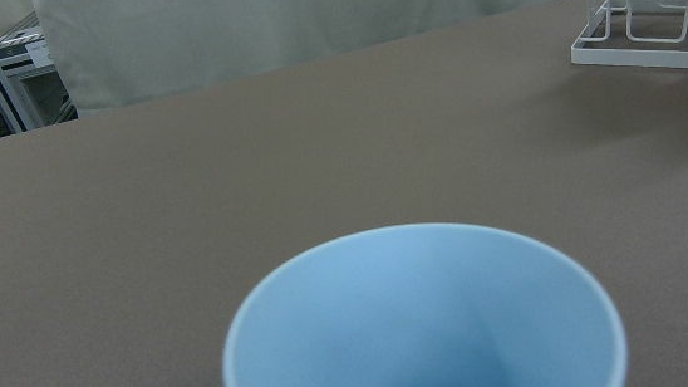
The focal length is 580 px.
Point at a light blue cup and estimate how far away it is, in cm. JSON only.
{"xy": [430, 324], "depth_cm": 17.8}
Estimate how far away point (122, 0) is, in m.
1.135
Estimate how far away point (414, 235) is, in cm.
17.6
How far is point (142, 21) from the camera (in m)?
1.159
